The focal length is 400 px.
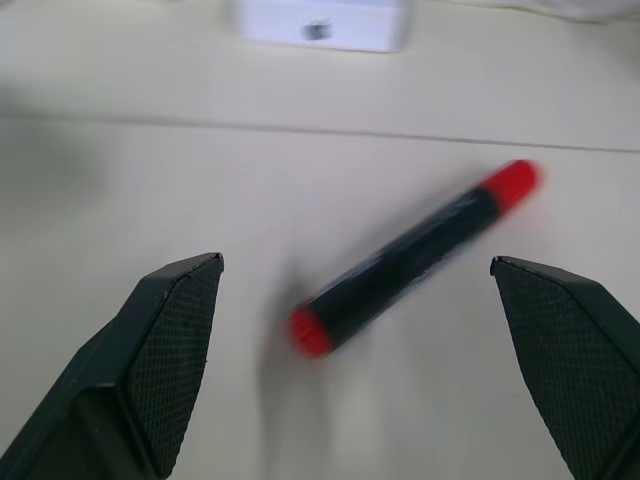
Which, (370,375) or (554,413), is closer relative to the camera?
(554,413)

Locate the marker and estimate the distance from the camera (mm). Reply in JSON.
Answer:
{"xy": [416, 256], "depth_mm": 143}

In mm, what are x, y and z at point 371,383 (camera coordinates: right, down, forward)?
(18, 46, 125)

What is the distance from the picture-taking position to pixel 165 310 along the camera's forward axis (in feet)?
0.219

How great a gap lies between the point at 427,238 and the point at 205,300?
91 mm

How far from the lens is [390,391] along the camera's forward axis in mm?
123

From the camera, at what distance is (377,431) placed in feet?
0.382

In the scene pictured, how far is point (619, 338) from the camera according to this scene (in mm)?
61

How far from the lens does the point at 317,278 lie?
0.146 meters

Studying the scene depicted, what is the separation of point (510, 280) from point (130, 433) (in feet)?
0.269

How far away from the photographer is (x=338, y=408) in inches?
4.74

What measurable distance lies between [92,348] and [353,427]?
8.2 cm

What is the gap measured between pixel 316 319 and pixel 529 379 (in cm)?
6.2

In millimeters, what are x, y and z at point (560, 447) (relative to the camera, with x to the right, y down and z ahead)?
(45, 38, 71)

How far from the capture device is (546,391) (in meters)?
0.077

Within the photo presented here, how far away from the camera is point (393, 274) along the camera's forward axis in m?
0.138

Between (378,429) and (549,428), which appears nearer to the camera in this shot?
(549,428)

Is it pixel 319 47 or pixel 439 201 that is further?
pixel 319 47
